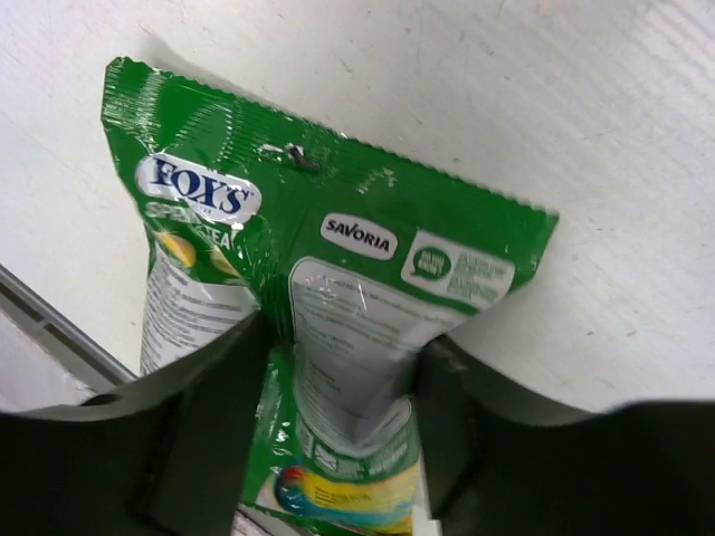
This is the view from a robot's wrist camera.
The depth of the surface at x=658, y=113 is 9.8 cm.
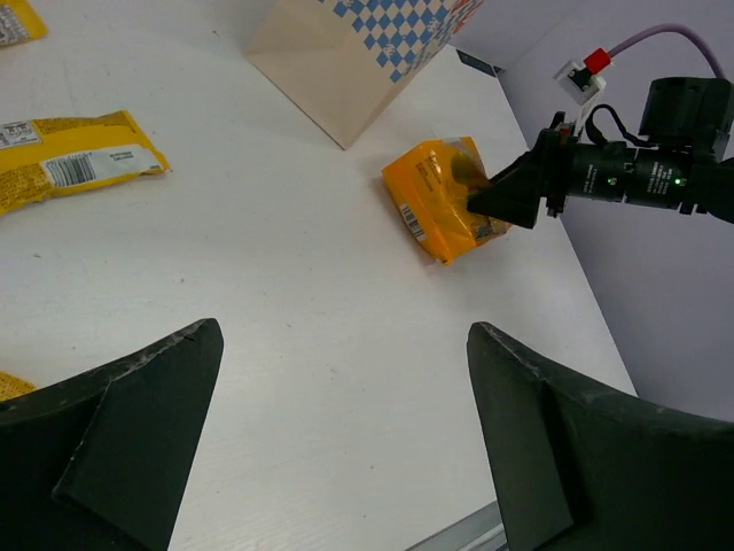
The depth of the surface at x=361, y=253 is 47.5 cm.
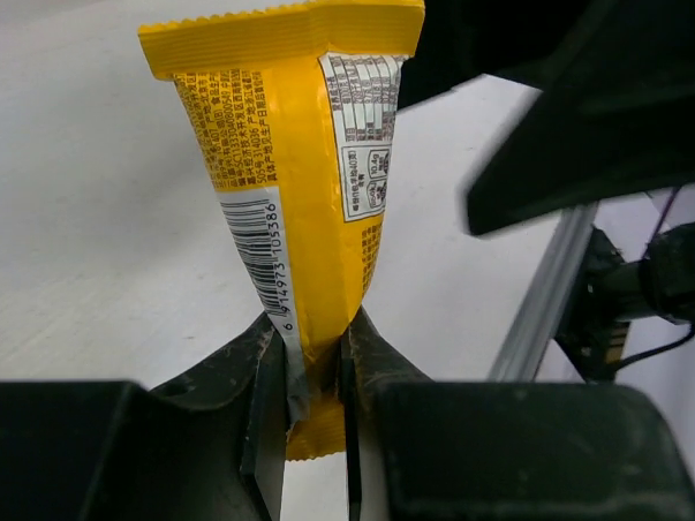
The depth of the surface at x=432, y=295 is 39.1 cm.
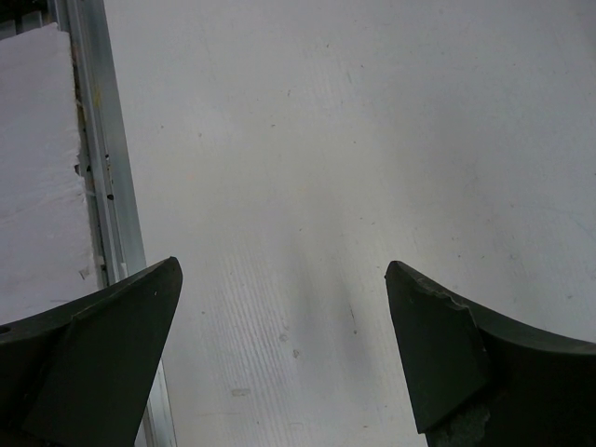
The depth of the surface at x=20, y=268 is 31.8 cm.
